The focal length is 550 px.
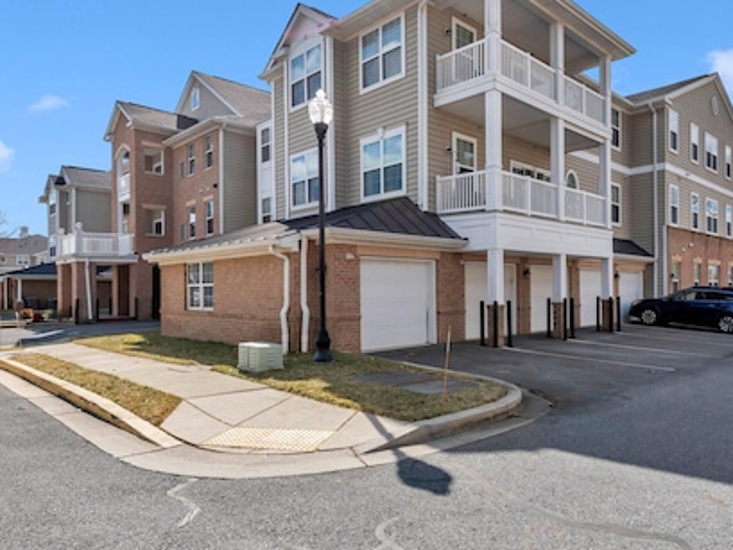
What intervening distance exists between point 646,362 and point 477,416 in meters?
6.54

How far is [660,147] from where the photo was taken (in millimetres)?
24674

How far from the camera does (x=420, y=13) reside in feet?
50.8

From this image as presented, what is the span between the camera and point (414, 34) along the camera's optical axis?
15.8 m

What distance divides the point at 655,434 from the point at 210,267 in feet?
44.2

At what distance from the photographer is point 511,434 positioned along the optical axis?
6.34 metres

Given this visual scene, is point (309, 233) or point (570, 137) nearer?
point (309, 233)

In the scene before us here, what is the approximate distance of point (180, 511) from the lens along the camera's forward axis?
4530 mm

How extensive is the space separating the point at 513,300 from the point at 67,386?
1184 centimetres

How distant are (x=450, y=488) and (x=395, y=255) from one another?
9.18m

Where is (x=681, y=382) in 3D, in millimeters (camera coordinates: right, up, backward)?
(5570, -1895, -9098)

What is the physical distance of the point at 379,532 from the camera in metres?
3.90

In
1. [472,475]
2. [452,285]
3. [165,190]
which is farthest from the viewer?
[165,190]

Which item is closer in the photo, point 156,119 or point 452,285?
point 452,285

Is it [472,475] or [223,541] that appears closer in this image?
[223,541]

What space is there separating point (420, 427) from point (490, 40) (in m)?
11.5

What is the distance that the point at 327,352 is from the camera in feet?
35.9

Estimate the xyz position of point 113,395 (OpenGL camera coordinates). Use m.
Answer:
(-3.69, -1.79, -8.69)

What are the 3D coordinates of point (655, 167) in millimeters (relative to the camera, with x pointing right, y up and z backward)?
(13627, 5094, -24712)

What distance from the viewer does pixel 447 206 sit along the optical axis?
15177mm

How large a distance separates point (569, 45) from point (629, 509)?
18086 mm

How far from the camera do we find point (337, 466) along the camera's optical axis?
213 inches

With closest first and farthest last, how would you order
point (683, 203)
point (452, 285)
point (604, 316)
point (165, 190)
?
point (452, 285)
point (604, 316)
point (683, 203)
point (165, 190)
